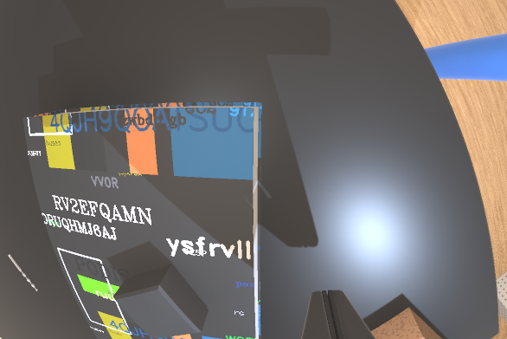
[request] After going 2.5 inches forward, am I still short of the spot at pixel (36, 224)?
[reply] nope
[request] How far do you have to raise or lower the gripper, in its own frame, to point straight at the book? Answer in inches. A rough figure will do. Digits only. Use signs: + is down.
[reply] -2
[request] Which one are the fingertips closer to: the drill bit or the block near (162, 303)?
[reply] block
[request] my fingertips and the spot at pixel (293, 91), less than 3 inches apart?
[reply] nope
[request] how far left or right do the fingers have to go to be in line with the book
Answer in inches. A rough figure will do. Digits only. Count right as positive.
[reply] -3
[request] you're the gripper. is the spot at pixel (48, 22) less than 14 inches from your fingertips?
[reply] yep
